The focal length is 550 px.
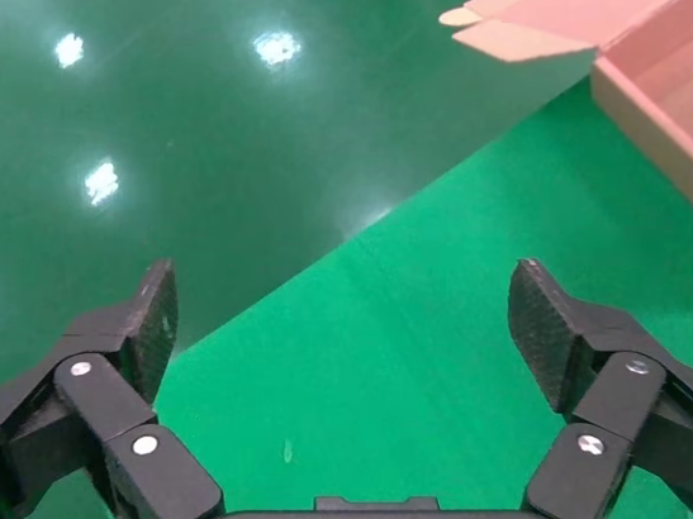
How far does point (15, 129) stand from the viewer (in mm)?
622

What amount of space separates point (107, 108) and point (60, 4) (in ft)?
0.653

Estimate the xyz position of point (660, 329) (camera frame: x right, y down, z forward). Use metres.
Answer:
(0.185, 0.041, 0.336)

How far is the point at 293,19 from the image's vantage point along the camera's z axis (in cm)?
50.9

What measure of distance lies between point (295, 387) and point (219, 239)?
0.487 ft

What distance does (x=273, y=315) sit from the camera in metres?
0.434

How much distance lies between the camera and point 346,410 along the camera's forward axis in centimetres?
39.4

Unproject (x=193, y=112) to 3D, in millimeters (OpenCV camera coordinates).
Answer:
(-149, -144, 525)

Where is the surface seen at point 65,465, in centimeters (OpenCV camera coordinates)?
(-5.4, 4.0, 10.2)

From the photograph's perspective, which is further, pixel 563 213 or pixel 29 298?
pixel 29 298

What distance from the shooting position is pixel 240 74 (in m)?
0.516

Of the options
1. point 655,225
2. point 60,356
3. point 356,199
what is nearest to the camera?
point 60,356

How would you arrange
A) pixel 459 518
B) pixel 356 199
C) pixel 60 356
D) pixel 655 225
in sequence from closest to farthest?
pixel 459 518
pixel 60 356
pixel 655 225
pixel 356 199

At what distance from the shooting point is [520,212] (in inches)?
15.14

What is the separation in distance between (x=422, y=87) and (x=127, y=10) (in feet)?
1.236

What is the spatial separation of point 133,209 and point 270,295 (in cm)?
18.5

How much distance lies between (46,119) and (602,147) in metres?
0.570

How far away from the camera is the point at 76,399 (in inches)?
3.77

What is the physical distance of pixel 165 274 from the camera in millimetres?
145

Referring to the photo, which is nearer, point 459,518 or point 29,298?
point 459,518

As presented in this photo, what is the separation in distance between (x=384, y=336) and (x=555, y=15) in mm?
265

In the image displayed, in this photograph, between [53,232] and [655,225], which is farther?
[53,232]

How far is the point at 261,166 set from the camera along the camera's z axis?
0.479 m
